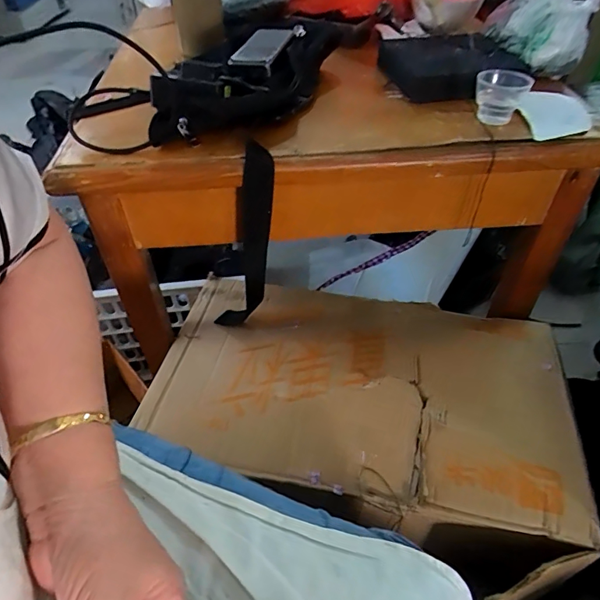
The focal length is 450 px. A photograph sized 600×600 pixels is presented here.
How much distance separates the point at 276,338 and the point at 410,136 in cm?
31.9

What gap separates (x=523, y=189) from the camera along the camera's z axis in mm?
519

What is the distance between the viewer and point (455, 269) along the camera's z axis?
3.345 feet

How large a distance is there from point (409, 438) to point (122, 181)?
43.3 centimetres

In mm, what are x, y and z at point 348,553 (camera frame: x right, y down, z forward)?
(34, 181, 321)

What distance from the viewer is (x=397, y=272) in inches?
39.74

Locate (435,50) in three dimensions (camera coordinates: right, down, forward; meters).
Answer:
(0.181, -0.333, 0.599)

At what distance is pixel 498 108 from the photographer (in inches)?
19.96

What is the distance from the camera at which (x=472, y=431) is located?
54.3 centimetres

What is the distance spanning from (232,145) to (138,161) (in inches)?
3.73

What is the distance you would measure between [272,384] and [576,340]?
0.814 meters

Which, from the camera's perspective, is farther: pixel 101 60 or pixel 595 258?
pixel 101 60

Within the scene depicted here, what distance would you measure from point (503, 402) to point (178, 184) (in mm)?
471

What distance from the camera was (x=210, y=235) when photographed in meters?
0.527

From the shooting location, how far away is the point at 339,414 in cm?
56.3

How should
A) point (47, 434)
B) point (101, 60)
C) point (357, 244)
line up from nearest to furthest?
point (47, 434) → point (357, 244) → point (101, 60)

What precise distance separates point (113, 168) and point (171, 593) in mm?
374

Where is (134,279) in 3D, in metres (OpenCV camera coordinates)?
(-0.213, -0.027, 0.576)

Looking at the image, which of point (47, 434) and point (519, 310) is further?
point (519, 310)

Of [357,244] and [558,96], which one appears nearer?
[558,96]

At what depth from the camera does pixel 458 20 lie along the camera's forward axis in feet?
2.226

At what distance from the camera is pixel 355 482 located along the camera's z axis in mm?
526

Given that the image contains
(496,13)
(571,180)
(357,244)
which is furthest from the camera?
(357,244)
